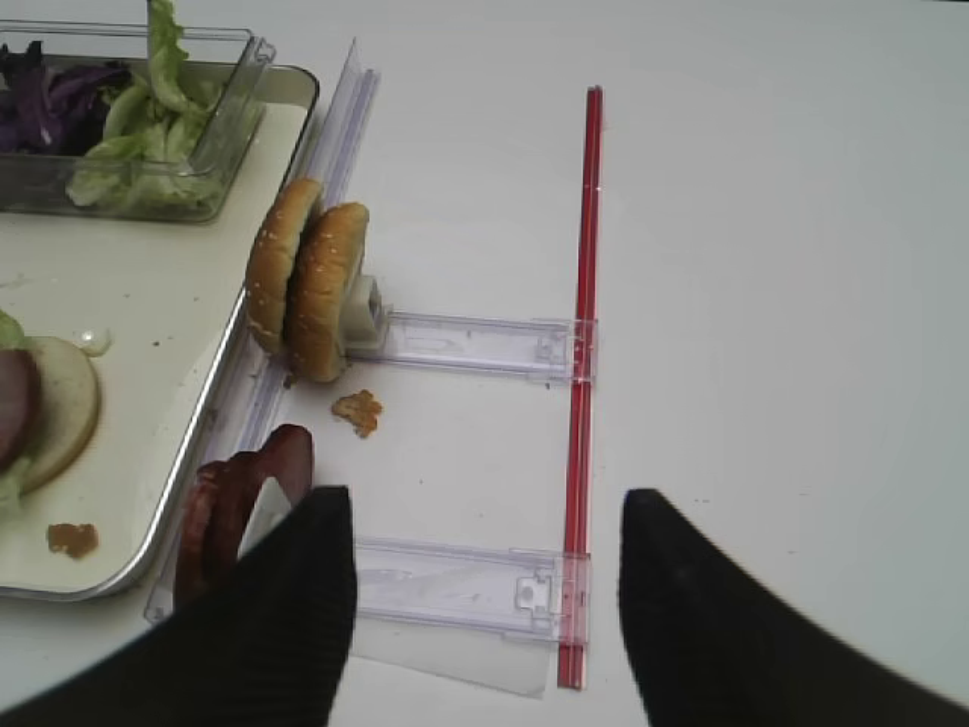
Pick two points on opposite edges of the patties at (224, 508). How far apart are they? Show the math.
True size ≈ 7.1 cm
Opposite edges: (179, 554), (306, 429)
Size in pixels = √((306 − 179)² + (554 − 429)²) = 178 px
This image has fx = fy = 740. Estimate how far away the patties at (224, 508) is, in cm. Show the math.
Distance = focal length × true size / size in pixels = 740 × 7.1 / 178 = 29.5 cm
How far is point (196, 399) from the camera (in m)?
0.384
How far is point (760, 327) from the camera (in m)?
0.407
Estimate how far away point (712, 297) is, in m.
0.419
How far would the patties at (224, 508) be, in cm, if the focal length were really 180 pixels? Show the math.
Distance = focal length × true size / size in pixels = 180 × 7.1 / 178 = 7.2 cm
